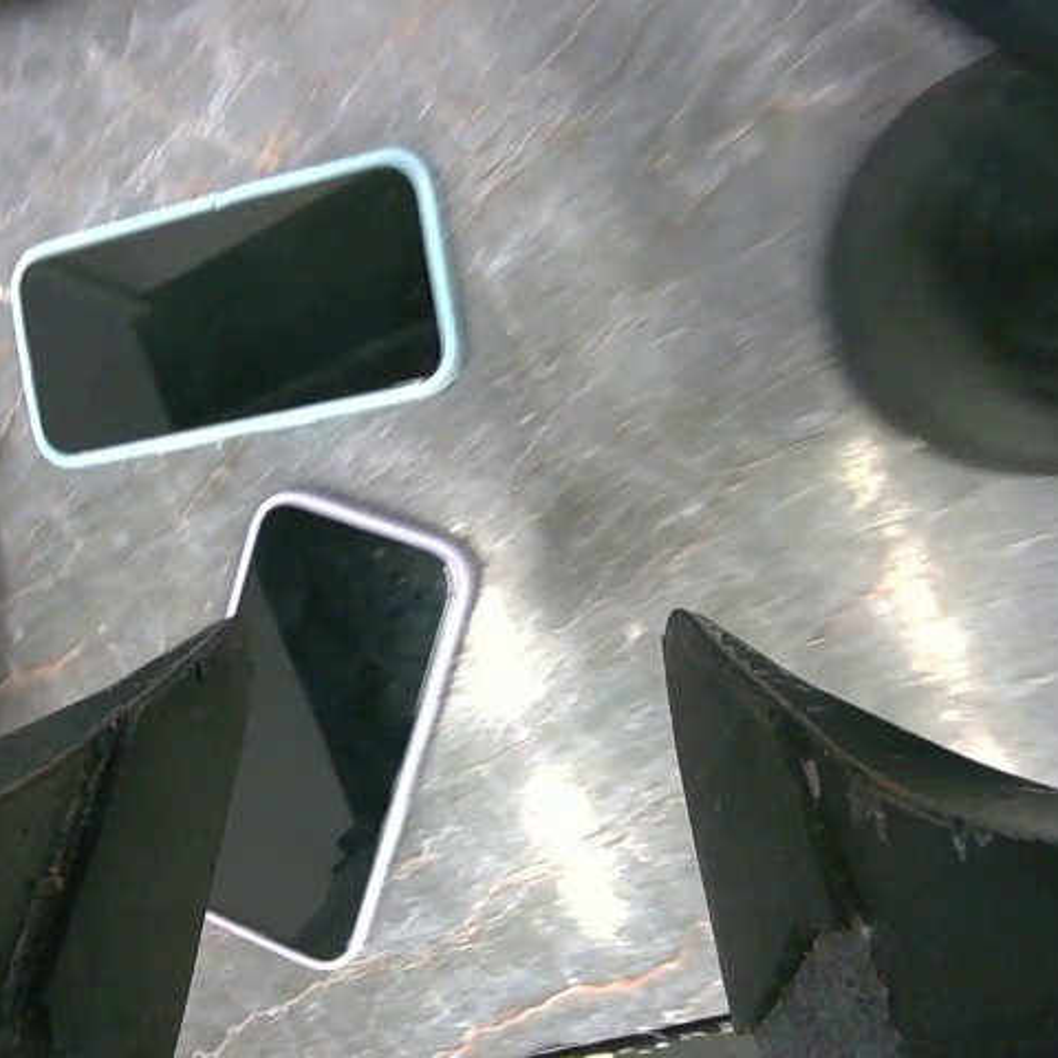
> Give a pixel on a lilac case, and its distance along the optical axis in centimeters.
column 338, row 728, 28.1 cm
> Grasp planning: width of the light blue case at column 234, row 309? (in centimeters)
About 7.8 cm, judging by the image.
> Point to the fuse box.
I don't see the fuse box anywhere in the frame.
